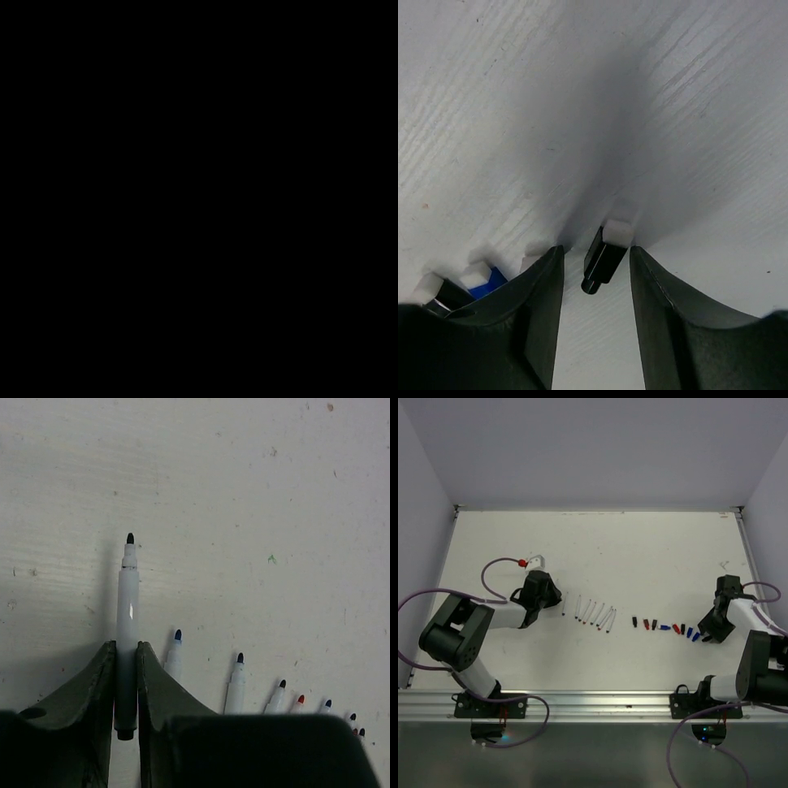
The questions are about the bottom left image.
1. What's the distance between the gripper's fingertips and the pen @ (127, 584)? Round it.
The straight-line distance between the gripper tips and the pen @ (127, 584) is 3 cm.
